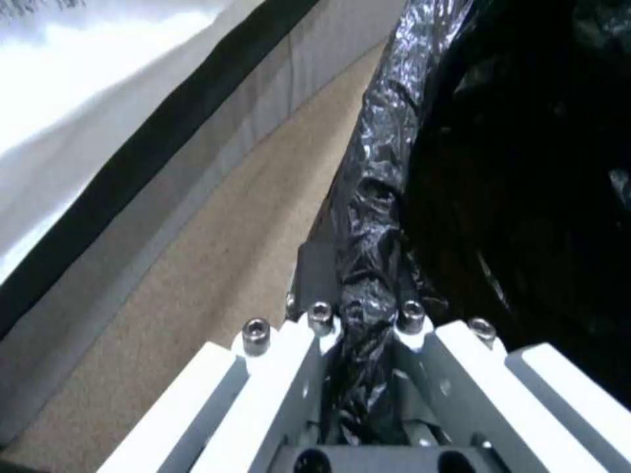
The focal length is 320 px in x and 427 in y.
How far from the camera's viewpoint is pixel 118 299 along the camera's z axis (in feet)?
1.58

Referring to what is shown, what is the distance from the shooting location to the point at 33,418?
1.373 ft

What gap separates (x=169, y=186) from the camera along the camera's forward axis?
499mm

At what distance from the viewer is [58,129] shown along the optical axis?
0.20 m

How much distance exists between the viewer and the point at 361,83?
76.3cm

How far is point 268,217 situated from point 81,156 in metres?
0.35

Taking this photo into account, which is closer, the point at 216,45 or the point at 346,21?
the point at 216,45

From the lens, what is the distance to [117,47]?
0.23 m

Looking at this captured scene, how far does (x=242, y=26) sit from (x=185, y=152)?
18.0cm

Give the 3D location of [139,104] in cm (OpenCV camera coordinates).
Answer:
(-15.1, -8.4, 27.3)

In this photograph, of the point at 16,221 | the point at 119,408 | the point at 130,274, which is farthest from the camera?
the point at 130,274

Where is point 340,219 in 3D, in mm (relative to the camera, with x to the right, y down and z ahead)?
(9, -5, 119)

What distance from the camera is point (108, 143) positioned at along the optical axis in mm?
260

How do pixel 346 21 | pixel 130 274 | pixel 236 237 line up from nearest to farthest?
pixel 130 274, pixel 236 237, pixel 346 21

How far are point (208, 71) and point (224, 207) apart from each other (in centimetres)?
23.9

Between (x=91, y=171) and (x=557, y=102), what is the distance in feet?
1.09

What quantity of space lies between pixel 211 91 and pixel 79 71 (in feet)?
0.68

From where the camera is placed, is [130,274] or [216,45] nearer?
[216,45]

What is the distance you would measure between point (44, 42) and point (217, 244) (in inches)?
14.98

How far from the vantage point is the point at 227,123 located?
1.812 feet

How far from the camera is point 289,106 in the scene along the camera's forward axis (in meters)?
0.68

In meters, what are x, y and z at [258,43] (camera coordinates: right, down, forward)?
(-0.081, -0.206, 0.457)
